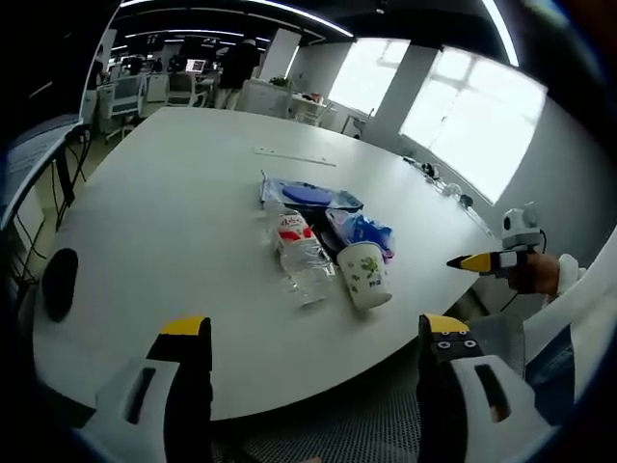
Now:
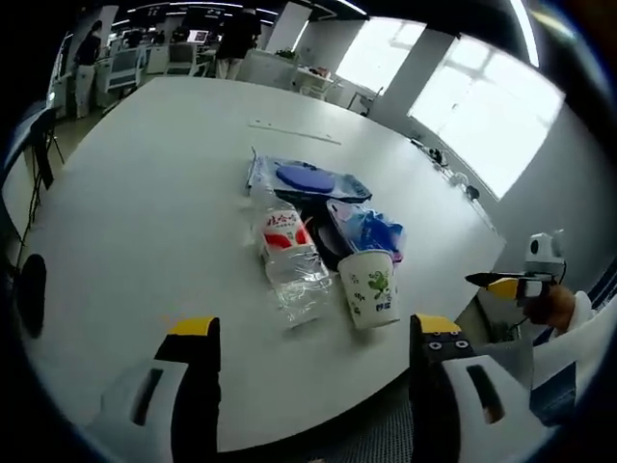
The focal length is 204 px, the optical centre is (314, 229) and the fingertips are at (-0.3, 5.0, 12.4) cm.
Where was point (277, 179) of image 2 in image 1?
[283, 196]
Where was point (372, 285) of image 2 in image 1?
[364, 268]
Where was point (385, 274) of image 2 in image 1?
[374, 259]
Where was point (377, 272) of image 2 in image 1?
[367, 257]
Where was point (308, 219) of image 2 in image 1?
[311, 226]
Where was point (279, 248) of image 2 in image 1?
[291, 241]
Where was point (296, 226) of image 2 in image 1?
[302, 225]
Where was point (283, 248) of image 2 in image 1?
[294, 240]
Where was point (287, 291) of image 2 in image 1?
[299, 276]
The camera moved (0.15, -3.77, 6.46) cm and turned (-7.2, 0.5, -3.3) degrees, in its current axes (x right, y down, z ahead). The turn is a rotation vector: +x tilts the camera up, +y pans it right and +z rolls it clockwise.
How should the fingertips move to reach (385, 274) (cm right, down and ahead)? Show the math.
Same point in image 1: (374, 259)
Lens distortion: small
Corrected for the turn = (374, 259) rotated by (7.2, -0.5, 3.3) degrees = (370, 236)
Parallax in y = 236 - 274 = -38 px
Pixels from centre = 236 - 229 = 7 px
Depth = (focal length * move down - pixels from centre * move ahead) / parallax = (204 * (-3.77) - 7 * 6.46) / (-38) = (-769.08 - 45.22) / (-38) = -814.3 / (-38) = 21.4 cm
Right of the camera: about 7.9 cm
Down from the camera: about 5.0 cm
Offset = (right, down, depth) - fingertips = (7.9, 5.0, 21.4) - (-0.3, 5.0, 12.4) = (8.2, 0.0, 9.0) cm
Between the fingers? no
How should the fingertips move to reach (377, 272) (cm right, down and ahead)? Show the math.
Same point in image 1: (367, 257)
Lens distortion: small
Corrected for the turn = (367, 257) rotated by (7.2, -0.5, 3.3) degrees = (364, 234)
Parallax in y = 234 - 272 = -38 px
Pixels from centre = 234 - 229 = 5 px
Depth = (focal length * move down - pixels from centre * move ahead) / parallax = (204 * (-3.77) - 5 * 6.46) / (-38) = (-769.08 - 32.3) / (-38) = -801.38 / (-38) = 21.1 cm
Right of the camera: about 6.8 cm
Down from the camera: about 4.7 cm
Offset = (right, down, depth) - fingertips = (6.8, 4.7, 21.1) - (-0.3, 5.0, 12.4) = (7.1, -0.3, 8.7) cm
Between the fingers? no
